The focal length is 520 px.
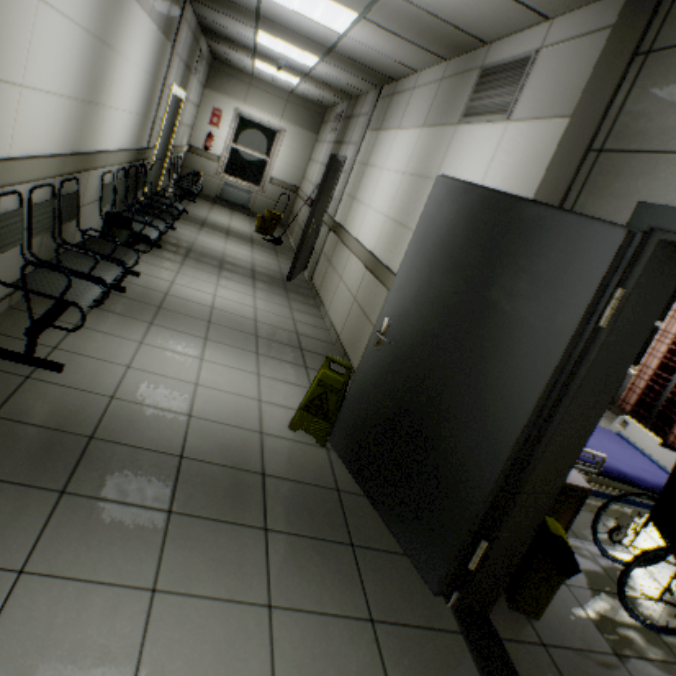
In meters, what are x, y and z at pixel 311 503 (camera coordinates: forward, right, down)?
(3.15, -0.15, 0.99)

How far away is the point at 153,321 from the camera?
4888mm

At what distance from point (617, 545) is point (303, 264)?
669 cm

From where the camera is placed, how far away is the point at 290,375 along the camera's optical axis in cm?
488

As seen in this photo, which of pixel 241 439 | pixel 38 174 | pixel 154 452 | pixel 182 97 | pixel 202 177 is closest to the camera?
pixel 154 452

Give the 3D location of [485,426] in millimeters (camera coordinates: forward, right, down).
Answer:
(2635, 752, 449)

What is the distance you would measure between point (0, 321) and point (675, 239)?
4.19 metres

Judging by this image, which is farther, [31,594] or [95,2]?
[95,2]

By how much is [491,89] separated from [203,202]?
10.6 meters

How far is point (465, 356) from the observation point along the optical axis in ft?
9.31

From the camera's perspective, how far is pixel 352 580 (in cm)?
266

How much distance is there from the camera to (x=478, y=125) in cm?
420

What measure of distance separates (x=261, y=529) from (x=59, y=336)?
7.50 feet

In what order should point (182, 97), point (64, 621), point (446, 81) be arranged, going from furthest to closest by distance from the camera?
point (182, 97) → point (446, 81) → point (64, 621)

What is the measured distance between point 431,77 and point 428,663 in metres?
5.60

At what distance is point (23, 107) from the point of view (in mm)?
3325

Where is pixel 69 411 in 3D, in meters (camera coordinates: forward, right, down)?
(3.14, -1.58, 0.44)

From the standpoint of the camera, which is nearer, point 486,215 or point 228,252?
point 486,215

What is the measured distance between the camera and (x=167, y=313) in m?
5.22

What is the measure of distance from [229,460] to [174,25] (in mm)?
6459

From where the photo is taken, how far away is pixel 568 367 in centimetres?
236

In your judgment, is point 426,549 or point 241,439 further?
point 241,439

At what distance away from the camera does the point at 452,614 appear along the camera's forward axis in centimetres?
269
